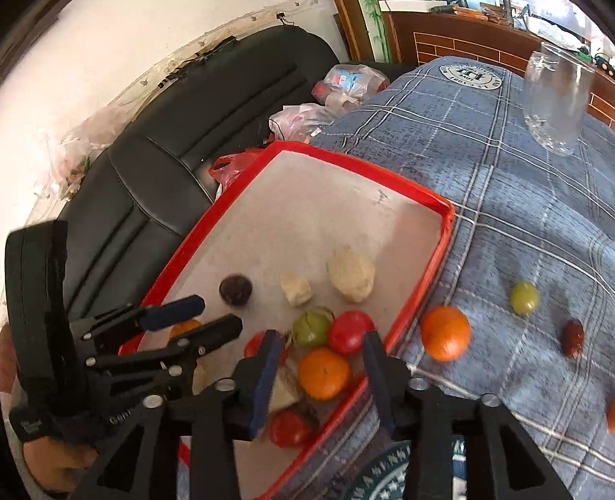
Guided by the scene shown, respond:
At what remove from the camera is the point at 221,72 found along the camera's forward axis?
2.401 ft

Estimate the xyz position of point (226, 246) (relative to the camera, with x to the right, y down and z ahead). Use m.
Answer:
(-0.083, -0.005, 0.248)

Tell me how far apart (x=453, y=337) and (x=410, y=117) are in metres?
0.288

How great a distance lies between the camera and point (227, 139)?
2.664 feet

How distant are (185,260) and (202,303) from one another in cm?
6.8

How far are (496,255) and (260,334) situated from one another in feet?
0.660

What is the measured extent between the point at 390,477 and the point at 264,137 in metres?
0.974

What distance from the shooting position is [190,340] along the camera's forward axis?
5.11 inches

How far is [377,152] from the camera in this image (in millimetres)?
257

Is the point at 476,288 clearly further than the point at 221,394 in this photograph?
Yes

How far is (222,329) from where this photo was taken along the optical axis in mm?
150

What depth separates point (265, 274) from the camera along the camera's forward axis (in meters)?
0.221

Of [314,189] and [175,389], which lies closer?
[175,389]

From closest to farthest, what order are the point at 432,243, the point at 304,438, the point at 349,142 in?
the point at 304,438 < the point at 432,243 < the point at 349,142

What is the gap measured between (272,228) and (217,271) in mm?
69

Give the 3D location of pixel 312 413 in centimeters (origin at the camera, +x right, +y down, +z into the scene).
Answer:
(0.2, 11.0, 14.5)

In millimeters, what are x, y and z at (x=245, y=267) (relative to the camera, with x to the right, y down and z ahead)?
(-58, 16, 230)

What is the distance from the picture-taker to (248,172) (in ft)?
0.848

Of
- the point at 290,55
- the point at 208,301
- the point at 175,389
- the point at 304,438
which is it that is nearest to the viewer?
the point at 175,389

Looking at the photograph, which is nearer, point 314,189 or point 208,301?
point 208,301

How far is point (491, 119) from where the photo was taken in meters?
0.253

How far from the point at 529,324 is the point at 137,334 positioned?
0.305 m

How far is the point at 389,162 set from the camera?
245mm
